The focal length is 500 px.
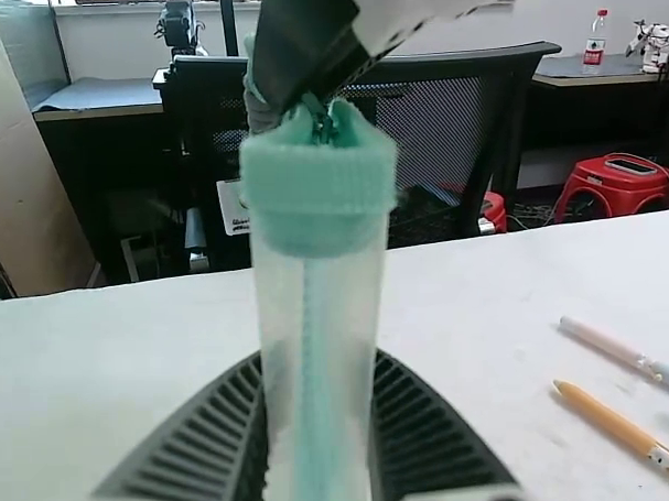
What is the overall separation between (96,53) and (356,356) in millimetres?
2356

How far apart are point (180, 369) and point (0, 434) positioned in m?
0.124

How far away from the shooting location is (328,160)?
0.085 metres

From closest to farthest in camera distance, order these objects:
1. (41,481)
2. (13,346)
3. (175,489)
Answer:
(175,489) < (41,481) < (13,346)

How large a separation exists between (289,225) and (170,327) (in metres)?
0.372

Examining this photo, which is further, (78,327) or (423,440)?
(78,327)

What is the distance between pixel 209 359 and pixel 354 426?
0.962 feet

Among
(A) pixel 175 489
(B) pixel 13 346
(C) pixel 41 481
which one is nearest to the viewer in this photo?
(A) pixel 175 489

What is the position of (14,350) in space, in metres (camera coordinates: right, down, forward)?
(-0.275, 0.086, 0.427)

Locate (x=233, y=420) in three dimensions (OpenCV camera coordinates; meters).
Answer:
(-0.021, 0.035, 0.103)

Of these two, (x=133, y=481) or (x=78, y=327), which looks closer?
(x=133, y=481)

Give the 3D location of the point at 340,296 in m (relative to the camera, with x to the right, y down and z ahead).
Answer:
(0.001, 0.009, 0.099)

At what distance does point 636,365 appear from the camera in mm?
368

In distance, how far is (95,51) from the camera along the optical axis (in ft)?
6.789

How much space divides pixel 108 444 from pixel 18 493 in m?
0.055

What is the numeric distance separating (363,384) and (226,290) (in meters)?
0.379

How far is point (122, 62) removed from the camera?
6.900 feet

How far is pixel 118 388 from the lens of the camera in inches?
14.49

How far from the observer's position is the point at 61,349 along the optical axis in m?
0.420

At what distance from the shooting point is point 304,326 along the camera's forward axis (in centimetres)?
10.1

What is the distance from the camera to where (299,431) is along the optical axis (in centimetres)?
11.0

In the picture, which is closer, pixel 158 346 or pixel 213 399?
pixel 213 399

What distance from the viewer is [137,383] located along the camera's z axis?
1.211ft
